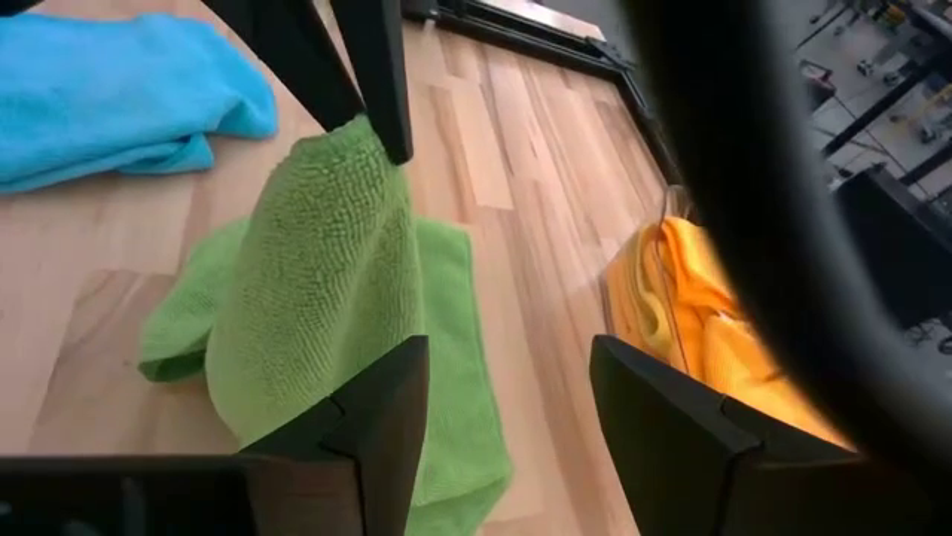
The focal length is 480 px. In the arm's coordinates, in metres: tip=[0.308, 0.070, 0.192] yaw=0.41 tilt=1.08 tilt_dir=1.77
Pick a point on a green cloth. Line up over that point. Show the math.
Green cloth: at (332, 276)
Where the gripper would land: (347, 531)
Offset right in the picture ≈ -0.043 m
Offset up in the picture ≈ 0.031 m
Picture right, in the arm's axes = (cos(yaw), sin(yaw)) = (cos(0.41), sin(0.41)) = (0.917, 0.399)
Picture up, in the arm's axes = (-sin(yaw), cos(yaw)) = (-0.399, 0.917)
Move = offset right × picture right + offset up × picture up = -0.043 × (0.917, 0.399) + 0.031 × (-0.399, 0.917) = (-0.052, 0.011) m
New position = tip + move = (0.308, 0.070) + (-0.052, 0.011) = (0.256, 0.081) m
Distance to move = √((-0.052)² + 0.011²) = 0.053 m
Lined up before the move (within 0.02 m)? 0.053 ≥ 0.02, so no
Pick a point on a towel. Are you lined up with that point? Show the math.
Towel: at (121, 90)
Where the gripper would land: (347, 531)
Offset right in the picture ≈ -0.210 m
Offset up in the picture ≈ 0.255 m
Picture right, in the arm's axes = (cos(yaw), sin(yaw)) = (cos(0.41), sin(0.41)) = (0.917, 0.399)
Picture up, in the arm's axes = (-sin(yaw), cos(yaw)) = (-0.399, 0.917)
Move = offset right × picture right + offset up × picture up = -0.210 × (0.917, 0.399) + 0.255 × (-0.399, 0.917) = (-0.294, 0.150) m
New position = tip + move = (0.308, 0.070) + (-0.294, 0.150) = (0.014, 0.220) m
Distance to move = √((-0.294)² + 0.150²) = 0.330 m
Lined up (within 0.02 m)? 0.330 ≥ 0.02, so no
